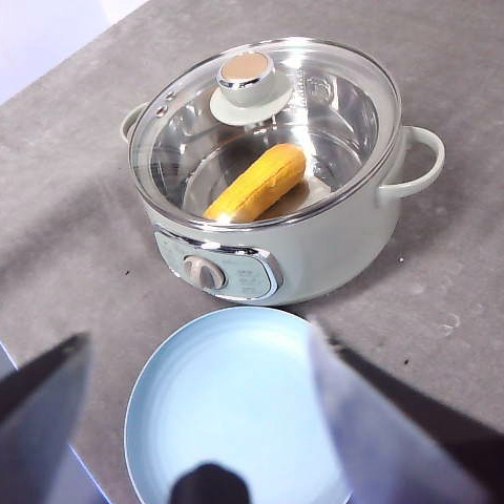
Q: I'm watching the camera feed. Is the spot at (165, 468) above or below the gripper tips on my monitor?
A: Below
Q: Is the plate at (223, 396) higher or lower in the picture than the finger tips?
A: Lower
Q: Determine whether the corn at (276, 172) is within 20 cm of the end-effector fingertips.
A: No
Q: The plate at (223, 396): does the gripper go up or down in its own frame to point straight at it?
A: Down
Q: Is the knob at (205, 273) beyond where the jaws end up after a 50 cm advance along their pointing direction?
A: No
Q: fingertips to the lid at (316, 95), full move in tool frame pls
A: Right: 11.4 cm; up: 4.6 cm; forward: 37.9 cm
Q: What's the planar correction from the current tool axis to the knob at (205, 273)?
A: Right: 0.3 cm; down: 9.0 cm
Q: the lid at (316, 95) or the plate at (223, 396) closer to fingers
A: The plate
